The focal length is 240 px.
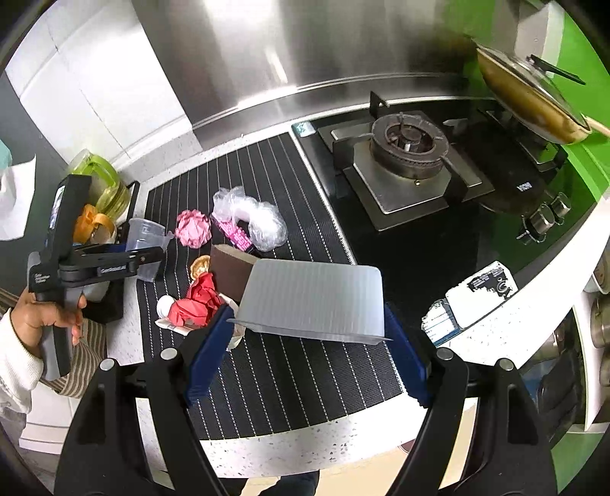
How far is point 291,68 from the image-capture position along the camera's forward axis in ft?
1.08

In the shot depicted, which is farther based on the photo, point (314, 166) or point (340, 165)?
point (314, 166)

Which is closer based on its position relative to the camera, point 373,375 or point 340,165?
point 373,375

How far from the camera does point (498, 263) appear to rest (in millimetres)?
224

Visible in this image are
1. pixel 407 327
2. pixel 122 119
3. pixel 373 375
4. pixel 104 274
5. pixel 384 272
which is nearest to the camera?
pixel 407 327

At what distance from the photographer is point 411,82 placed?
38.1cm

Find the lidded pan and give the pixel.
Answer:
(530, 103)

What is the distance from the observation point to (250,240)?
26.6cm

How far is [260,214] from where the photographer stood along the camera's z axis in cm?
25.7

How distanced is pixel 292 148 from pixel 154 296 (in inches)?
12.55

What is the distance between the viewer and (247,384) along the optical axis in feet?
0.71

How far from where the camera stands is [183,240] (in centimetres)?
27.6

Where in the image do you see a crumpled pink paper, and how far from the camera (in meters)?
(193, 228), 0.278 meters

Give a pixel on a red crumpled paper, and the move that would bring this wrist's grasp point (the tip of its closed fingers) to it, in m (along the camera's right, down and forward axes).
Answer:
[198, 301], offset (-0.108, 0.018, 0.085)

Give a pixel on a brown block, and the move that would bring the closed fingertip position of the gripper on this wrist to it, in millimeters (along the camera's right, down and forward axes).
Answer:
(229, 273), offset (-82, -9, 112)

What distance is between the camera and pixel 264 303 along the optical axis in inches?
4.19

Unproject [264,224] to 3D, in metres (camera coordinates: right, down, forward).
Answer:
(-0.045, -0.026, 0.258)

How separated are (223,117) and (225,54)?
0.12 m

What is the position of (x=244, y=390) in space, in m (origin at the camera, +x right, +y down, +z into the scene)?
(-0.065, 0.155, 0.214)

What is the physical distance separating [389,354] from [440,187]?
0.23m

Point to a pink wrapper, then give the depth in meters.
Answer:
(235, 235), 0.269 meters

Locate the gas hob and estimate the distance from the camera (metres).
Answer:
(408,153), 0.275 metres

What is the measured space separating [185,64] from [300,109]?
0.24 metres
